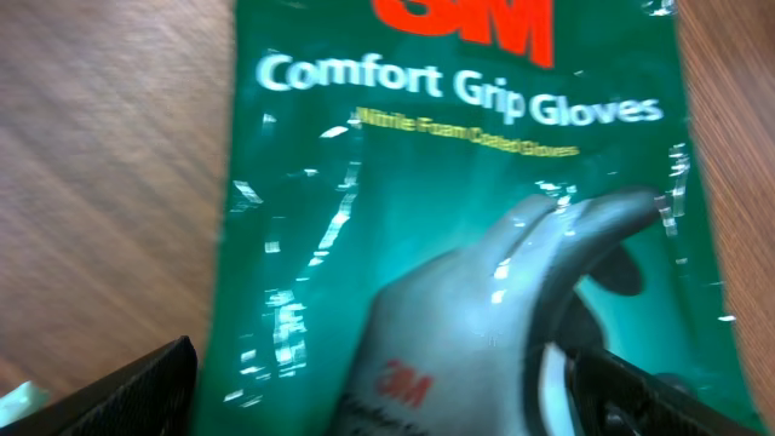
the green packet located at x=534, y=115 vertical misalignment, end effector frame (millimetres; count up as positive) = 44
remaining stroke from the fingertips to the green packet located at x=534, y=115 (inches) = 3
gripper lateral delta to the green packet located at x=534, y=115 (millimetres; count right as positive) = 58
